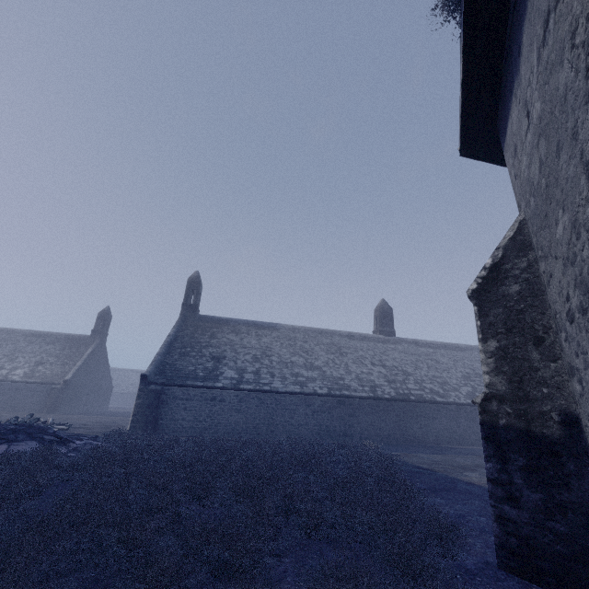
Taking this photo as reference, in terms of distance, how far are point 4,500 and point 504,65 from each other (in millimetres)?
10516

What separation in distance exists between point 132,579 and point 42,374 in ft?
123

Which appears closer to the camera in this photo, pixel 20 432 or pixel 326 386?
pixel 20 432

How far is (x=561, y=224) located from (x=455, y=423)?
2212 centimetres

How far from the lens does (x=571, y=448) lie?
3729 mm

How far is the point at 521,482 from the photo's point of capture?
409 centimetres

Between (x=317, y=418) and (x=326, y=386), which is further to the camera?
(x=326, y=386)

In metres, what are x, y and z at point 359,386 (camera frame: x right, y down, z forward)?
(4.66, 6.58, 21.16)

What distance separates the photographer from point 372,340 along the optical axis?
2866cm

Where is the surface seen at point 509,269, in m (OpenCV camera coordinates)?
(3.53, -0.42, 4.84)

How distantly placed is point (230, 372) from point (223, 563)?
1672 centimetres

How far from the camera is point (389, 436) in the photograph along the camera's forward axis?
19.8m

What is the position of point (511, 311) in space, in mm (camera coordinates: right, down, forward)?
(3444, 271, 4680)

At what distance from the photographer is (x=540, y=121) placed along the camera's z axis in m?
3.62

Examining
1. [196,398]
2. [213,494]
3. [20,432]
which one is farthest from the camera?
[196,398]

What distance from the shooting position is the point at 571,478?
12.1 feet

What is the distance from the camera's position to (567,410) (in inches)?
151

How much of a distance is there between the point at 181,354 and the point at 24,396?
21.7 metres

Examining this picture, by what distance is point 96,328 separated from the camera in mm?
37844

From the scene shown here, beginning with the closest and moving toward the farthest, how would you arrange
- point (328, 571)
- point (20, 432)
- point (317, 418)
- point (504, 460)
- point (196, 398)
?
1. point (328, 571)
2. point (504, 460)
3. point (20, 432)
4. point (196, 398)
5. point (317, 418)

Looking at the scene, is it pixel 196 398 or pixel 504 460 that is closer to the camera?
pixel 504 460

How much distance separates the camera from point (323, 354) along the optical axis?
24062 mm

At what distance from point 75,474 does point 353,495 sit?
6.17 m
